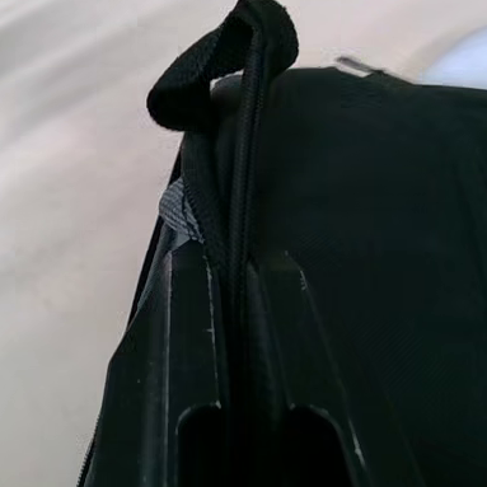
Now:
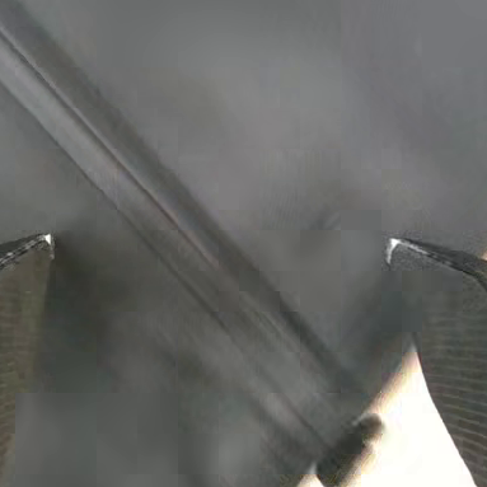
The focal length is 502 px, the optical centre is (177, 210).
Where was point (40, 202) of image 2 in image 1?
out of view
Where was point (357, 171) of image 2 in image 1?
out of view
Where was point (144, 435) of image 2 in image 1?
out of view
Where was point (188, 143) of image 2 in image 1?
out of view
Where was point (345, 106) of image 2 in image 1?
out of view
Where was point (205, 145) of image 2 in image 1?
out of view
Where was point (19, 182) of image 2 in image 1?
out of view
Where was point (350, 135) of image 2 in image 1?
out of view
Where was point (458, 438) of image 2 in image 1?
on the gripper
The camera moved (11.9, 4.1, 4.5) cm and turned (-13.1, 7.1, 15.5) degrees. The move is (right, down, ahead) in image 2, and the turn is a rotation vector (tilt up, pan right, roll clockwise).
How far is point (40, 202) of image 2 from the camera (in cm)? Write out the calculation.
In image 1: out of view, so can't triangulate
Estimated depth ≈ 10.1 cm
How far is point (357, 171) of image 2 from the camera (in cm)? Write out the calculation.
In image 1: out of view, so can't triangulate
Estimated depth ≈ 10.6 cm
